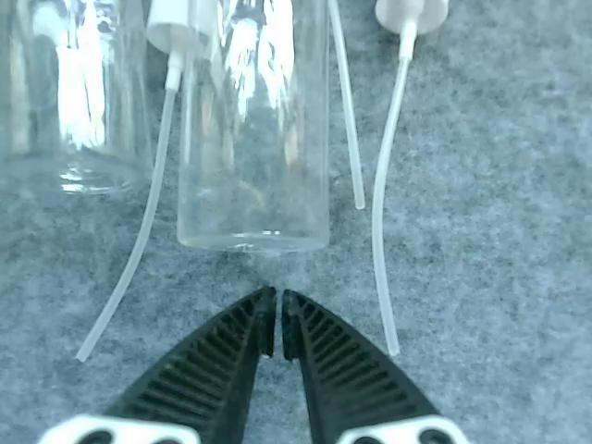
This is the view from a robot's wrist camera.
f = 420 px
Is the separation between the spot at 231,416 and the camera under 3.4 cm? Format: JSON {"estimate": false}
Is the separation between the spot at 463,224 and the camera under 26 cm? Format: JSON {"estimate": true}
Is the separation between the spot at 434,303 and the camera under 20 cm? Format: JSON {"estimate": true}
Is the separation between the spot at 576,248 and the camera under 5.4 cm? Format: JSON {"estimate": false}
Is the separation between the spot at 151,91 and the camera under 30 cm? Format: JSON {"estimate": true}
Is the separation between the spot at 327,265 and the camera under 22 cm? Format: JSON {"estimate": true}
